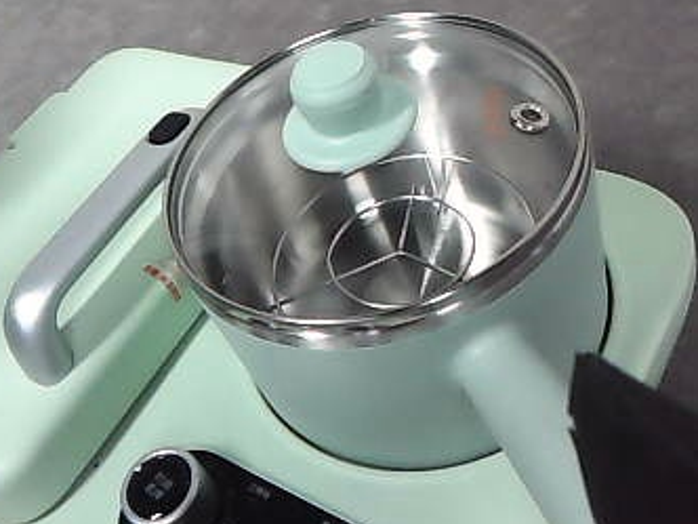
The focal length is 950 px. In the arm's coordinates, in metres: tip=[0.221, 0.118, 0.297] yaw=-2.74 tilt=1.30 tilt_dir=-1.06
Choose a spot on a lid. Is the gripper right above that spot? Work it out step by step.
Lid: pixel (377, 167)
Spot straight below the gripper: below the image
Offset right in the image ≈ -0.001 m
Offset up in the image ≈ 0.196 m
Image right, in the arm's axes = (cos(yaw), sin(yaw)) = (cos(-2.74), sin(-2.74)) = (-0.920, -0.391)
Image up, in the arm's axes = (-sin(yaw), cos(yaw)) = (0.391, -0.920)
Move = offset right · image right + offset up · image up = -0.001 · (-0.920, -0.391) + 0.196 · (0.391, -0.920) = (0.078, -0.180) m
Target = tip + move = (0.221, 0.118) + (0.078, -0.180) = (0.299, -0.062) m
Distance to move = √(0.078² + (-0.180)²) = 0.196 m
Lined up (within 0.02 m)? 0.196 ≥ 0.02, so no
